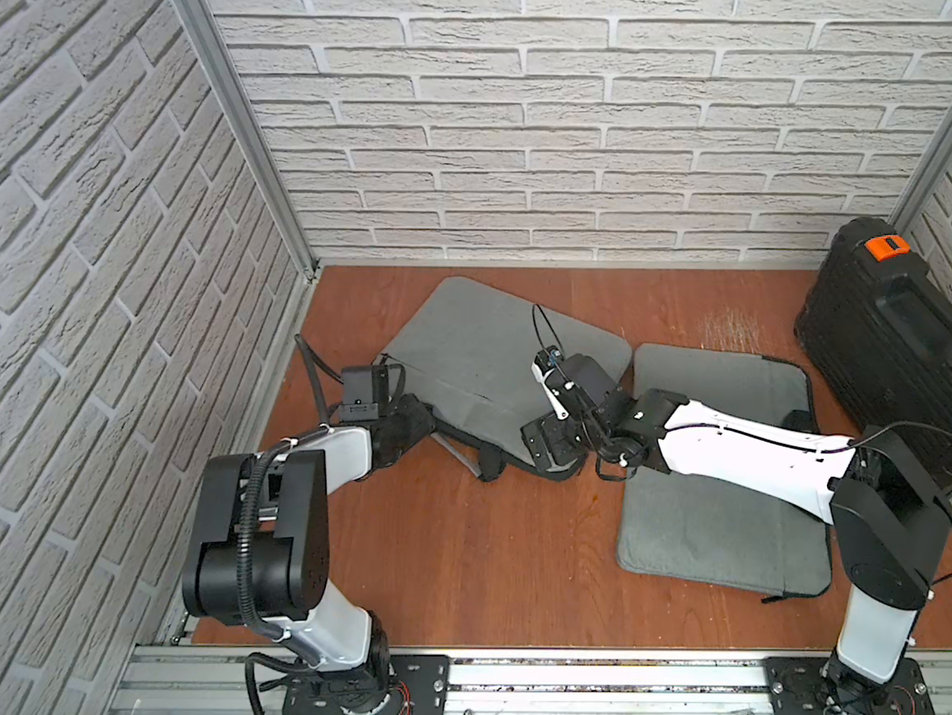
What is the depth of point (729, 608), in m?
0.824
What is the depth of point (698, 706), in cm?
75.0
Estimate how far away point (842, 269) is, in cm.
92.4
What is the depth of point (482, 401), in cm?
97.8
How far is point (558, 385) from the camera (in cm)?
67.3
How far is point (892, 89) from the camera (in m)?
0.981
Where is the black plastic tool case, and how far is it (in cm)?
(880, 334), 87.7 cm
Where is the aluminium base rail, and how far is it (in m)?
(495, 689), 0.765 m
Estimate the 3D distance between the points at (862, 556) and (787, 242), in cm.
86.7
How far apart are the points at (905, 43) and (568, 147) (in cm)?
55.1
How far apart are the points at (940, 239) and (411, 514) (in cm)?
102.5
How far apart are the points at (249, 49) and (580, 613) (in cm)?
97.2
